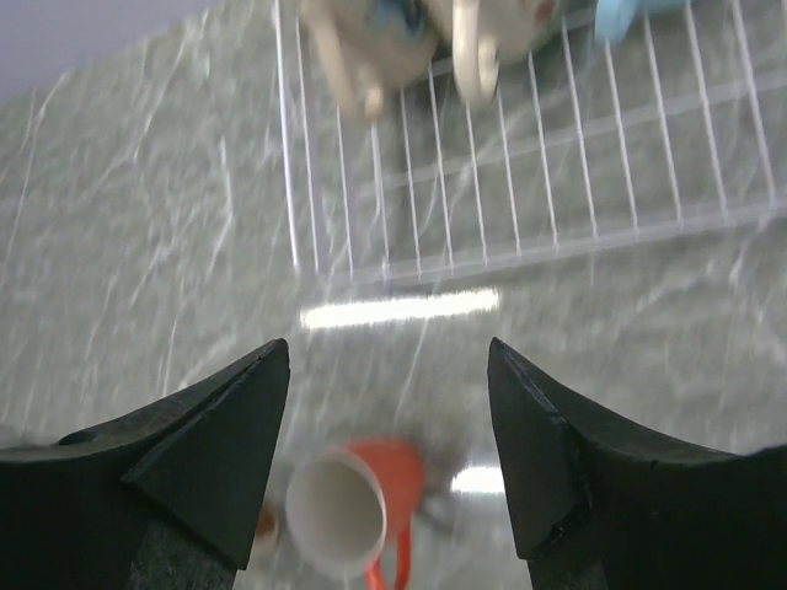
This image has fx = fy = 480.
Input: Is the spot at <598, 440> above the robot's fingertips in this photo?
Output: No
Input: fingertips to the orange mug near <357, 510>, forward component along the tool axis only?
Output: ~3cm
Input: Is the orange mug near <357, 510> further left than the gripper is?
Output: Yes
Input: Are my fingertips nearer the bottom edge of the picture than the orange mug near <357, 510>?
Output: No
